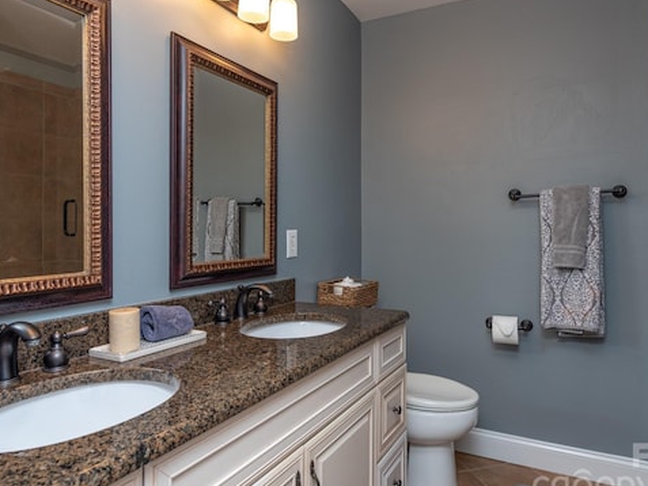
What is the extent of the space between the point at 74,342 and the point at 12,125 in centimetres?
54

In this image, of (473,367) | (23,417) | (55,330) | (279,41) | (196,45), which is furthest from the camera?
(473,367)

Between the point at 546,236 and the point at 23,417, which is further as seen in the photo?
the point at 546,236

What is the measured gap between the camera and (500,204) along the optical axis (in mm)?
2362

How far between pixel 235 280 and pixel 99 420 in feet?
2.61

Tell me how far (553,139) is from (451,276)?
2.93ft

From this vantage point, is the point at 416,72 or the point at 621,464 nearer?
the point at 621,464

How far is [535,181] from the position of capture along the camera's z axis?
2.28 meters

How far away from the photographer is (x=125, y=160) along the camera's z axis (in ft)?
4.23

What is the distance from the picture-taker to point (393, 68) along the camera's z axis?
2626 millimetres

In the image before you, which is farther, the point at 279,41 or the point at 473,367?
the point at 473,367

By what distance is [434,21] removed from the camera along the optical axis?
8.20ft

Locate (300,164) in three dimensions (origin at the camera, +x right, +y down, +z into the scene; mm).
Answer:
(-108, -374, 2120)

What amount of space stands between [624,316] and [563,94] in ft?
3.75

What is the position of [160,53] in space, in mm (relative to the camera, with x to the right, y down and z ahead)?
(-507, -592, 1391)

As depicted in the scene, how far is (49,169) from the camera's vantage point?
112 centimetres

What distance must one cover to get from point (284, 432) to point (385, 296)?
1684 millimetres

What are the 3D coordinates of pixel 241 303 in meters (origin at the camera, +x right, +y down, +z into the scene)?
(-0.30, 0.22, 1.66)

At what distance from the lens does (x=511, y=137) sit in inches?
91.5

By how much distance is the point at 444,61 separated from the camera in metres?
2.48

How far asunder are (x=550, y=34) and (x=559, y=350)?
1.62 metres

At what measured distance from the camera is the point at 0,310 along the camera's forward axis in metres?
1.01

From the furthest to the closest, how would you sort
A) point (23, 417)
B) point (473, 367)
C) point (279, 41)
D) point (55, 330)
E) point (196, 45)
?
point (473, 367)
point (279, 41)
point (196, 45)
point (55, 330)
point (23, 417)
